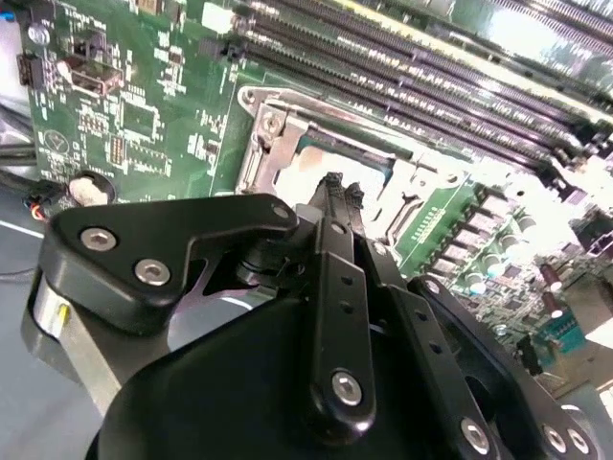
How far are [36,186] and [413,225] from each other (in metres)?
0.19

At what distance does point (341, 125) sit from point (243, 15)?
54 millimetres

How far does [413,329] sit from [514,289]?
0.489ft

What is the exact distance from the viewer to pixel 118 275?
6.8 centimetres

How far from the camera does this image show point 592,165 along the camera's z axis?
14.0cm

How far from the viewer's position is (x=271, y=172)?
0.17 meters

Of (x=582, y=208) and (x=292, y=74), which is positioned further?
(x=582, y=208)

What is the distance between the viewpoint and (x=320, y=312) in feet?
0.25

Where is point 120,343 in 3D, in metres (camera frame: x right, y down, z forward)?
(-0.034, 0.021, 0.069)

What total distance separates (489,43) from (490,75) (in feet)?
0.04

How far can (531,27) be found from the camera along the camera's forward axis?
0.418 feet

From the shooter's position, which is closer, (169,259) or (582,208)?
(169,259)

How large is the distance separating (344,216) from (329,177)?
0.03 meters

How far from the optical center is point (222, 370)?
6.4 cm

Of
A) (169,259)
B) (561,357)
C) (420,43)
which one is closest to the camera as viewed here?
(169,259)

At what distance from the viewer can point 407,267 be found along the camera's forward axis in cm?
20.4

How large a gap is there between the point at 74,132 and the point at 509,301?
9.50 inches

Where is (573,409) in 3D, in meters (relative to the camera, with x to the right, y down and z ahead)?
(0.141, 0.095, 0.197)

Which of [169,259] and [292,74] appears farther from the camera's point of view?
[292,74]

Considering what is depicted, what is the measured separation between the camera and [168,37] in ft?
0.48

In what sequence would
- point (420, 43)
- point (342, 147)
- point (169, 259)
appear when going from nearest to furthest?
point (169, 259), point (420, 43), point (342, 147)

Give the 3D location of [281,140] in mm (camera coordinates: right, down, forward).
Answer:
(-10, -37, 160)

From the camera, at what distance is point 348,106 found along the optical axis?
0.15 metres
